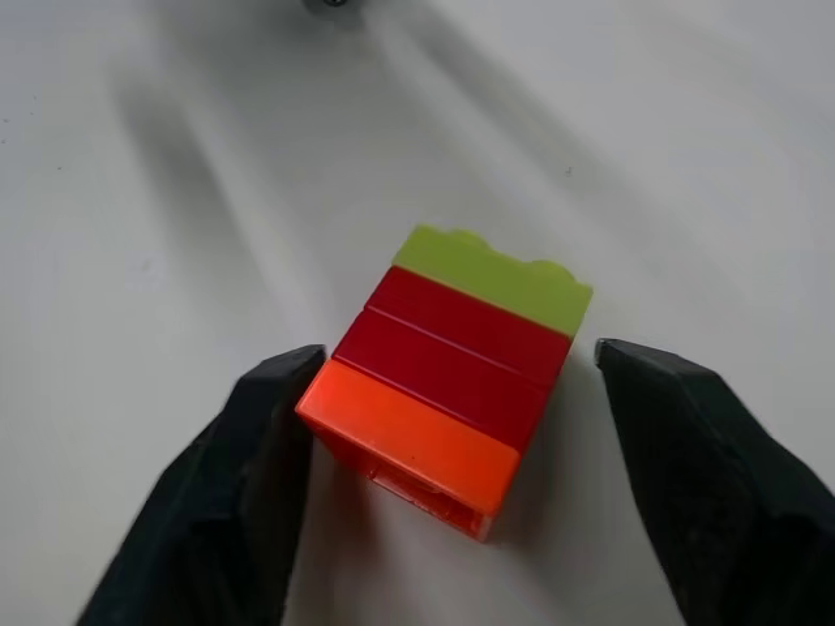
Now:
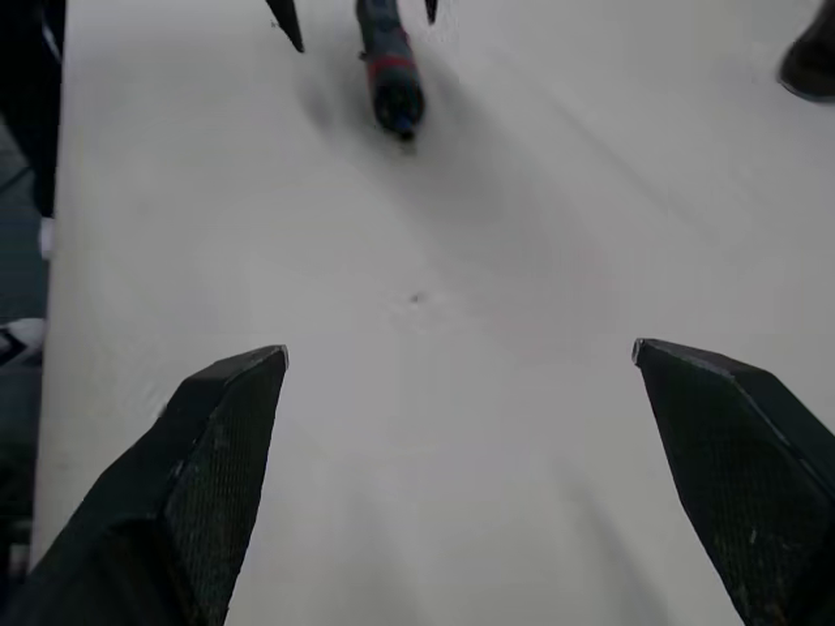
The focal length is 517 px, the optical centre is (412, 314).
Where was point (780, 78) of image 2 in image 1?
out of view
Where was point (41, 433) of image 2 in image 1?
out of view
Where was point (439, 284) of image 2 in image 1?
hidden
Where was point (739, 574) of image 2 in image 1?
on the gripper
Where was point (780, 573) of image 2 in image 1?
on the gripper
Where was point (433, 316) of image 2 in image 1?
hidden
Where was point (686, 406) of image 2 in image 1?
on the gripper
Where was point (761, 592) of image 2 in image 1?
on the gripper
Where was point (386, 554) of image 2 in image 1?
out of view
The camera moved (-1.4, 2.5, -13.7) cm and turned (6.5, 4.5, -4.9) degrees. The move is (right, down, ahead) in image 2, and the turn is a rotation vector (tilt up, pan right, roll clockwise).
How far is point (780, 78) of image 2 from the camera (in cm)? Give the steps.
In image 1: out of view, so can't triangulate
Estimated depth ≈ 36.6 cm
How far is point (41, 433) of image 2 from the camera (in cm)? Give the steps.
In image 1: out of view, so can't triangulate
Estimated depth ≈ 20.2 cm
